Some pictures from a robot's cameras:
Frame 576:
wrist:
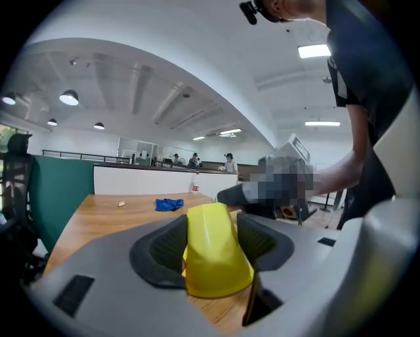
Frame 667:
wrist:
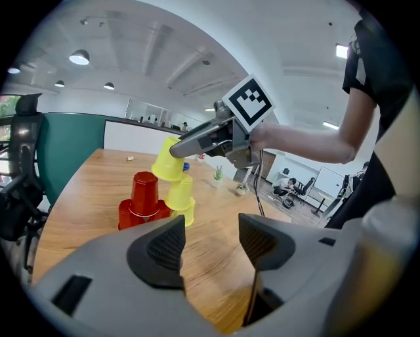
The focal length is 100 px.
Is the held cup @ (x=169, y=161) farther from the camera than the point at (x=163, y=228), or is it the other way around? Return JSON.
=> {"answer": "held cup @ (x=169, y=161)"}
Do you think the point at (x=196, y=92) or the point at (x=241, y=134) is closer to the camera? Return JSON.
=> {"answer": "point at (x=241, y=134)"}
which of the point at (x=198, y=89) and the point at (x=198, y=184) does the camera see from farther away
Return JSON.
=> {"answer": "point at (x=198, y=89)"}
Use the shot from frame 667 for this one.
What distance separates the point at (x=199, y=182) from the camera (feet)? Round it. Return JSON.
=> {"answer_ft": 2}
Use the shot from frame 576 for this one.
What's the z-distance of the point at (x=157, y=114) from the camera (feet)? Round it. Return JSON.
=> {"answer_ft": 14}
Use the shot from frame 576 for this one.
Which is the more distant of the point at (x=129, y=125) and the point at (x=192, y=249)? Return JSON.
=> {"answer": "point at (x=129, y=125)"}
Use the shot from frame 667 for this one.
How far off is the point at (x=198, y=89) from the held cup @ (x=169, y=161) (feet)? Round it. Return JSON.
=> {"answer_ft": 17}
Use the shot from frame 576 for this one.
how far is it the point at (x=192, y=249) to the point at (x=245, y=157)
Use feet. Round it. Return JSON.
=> {"answer_ft": 18}
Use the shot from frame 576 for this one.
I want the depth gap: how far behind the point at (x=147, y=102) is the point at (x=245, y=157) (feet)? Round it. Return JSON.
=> {"answer_ft": 6}
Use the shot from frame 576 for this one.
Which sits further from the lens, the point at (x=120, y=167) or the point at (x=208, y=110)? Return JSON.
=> {"answer": "point at (x=208, y=110)"}
